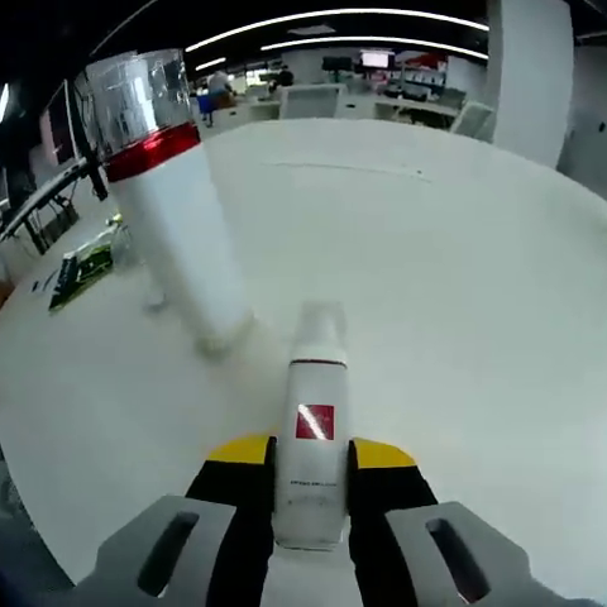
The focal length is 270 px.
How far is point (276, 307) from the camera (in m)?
0.190
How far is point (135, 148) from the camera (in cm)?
6.8
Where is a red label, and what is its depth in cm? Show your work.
Location: (315, 417)
Opposite edges: (296, 422), (333, 422)
Span in the image = 333 - 296 = 37 px
True span ≈ 1.5 cm
Distance = focal length × true span / span in the image = 270 × 1.5 / 37 = 10.9 cm
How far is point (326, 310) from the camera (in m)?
0.179
